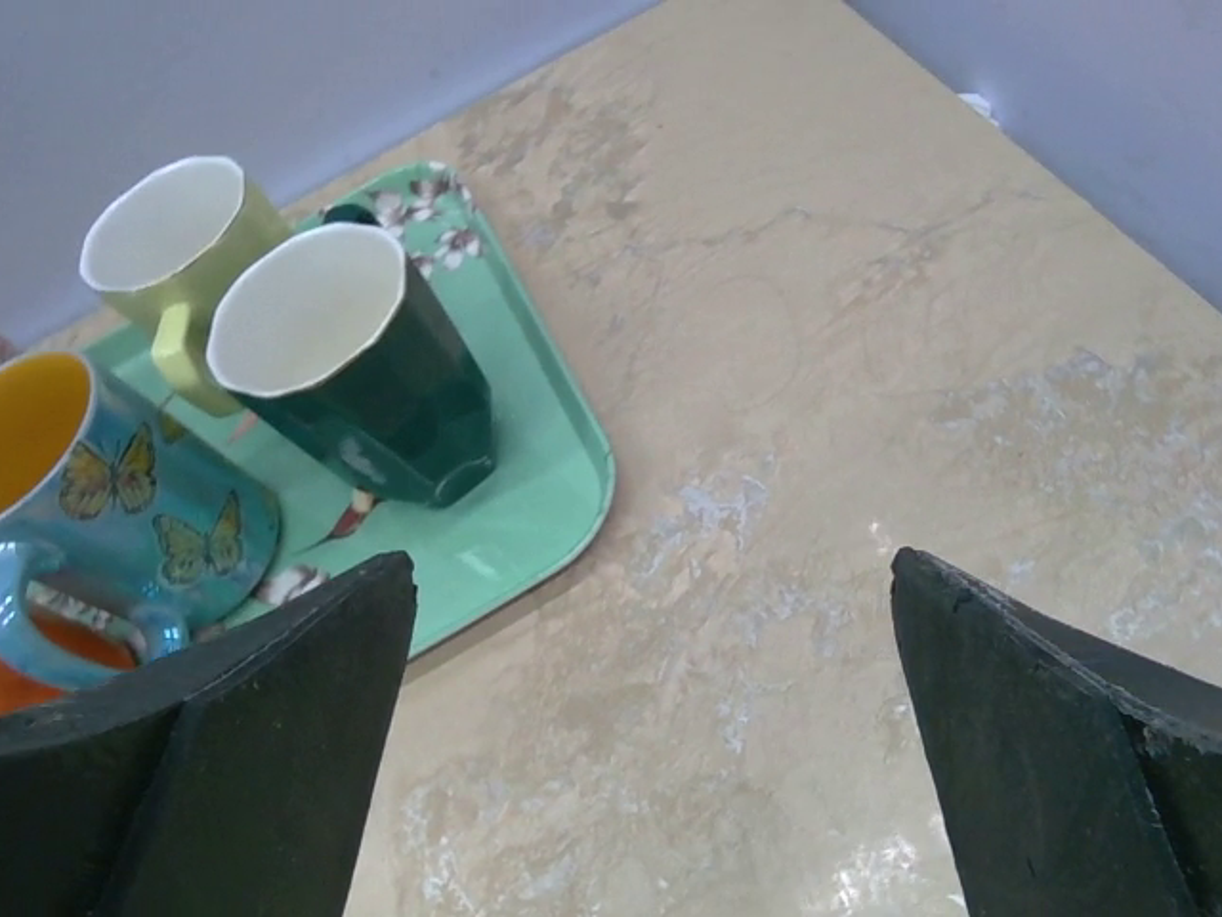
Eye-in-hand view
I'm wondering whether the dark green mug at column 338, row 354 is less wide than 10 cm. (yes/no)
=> yes
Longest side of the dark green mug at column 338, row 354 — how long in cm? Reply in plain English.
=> It comes to about 12.5 cm.
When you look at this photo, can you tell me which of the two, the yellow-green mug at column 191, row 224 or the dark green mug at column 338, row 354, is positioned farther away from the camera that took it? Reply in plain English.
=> The yellow-green mug is deeper.
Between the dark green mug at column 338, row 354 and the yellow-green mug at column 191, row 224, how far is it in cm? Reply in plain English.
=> ~13.4 cm
